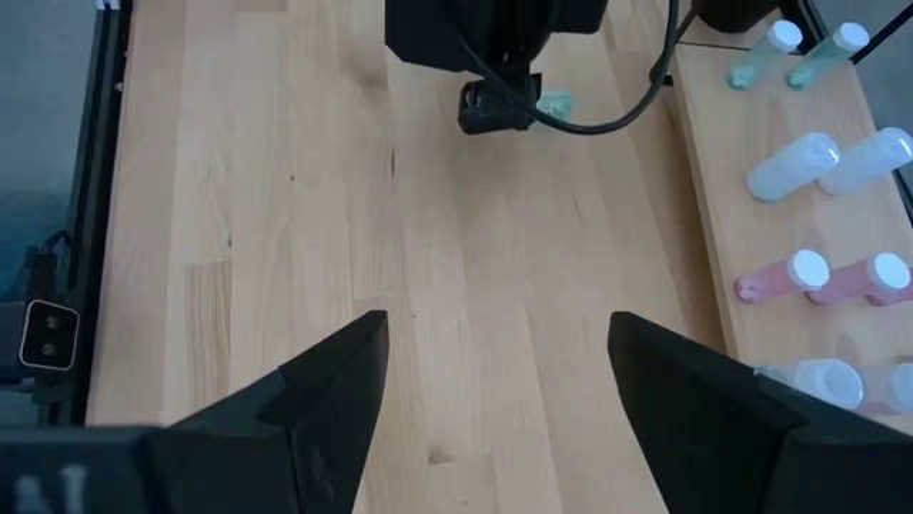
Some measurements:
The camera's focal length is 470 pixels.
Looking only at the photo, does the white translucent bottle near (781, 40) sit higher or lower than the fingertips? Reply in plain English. In the photo, the white translucent bottle near (781, 40) appears higher than the fingertips.
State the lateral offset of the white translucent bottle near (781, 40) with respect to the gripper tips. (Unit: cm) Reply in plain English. The left/right gap between the gripper fingers and the white translucent bottle near (781, 40) measures 25.9 centimetres right.
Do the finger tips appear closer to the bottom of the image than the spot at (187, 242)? Yes.
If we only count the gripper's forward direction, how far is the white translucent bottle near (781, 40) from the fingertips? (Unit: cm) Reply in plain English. The gripper's remaining advance to be level with the white translucent bottle near (781, 40) is 32.9 centimetres.
